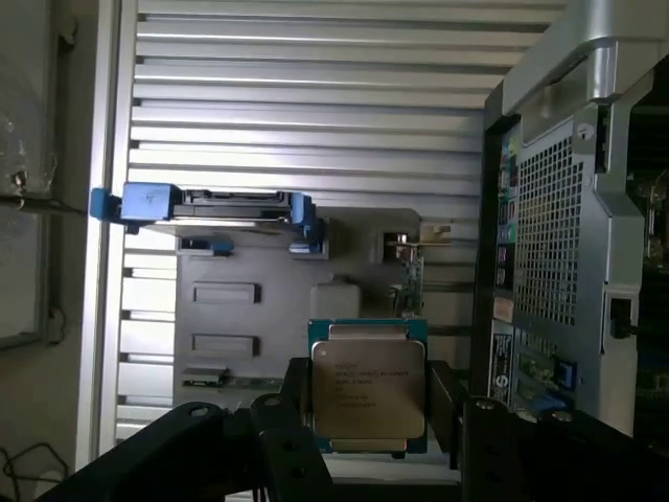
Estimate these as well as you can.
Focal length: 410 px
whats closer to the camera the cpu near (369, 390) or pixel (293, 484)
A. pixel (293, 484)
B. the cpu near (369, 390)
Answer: A.
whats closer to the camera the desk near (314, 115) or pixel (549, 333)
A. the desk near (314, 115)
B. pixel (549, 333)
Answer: B.
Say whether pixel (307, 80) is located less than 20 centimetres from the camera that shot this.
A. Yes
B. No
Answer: B.
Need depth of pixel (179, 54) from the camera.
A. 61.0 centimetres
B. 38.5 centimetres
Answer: B.
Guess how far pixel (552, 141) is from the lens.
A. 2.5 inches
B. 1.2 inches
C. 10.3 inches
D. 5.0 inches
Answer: C.
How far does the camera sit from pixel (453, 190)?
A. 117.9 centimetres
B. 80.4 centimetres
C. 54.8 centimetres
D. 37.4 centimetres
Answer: D.
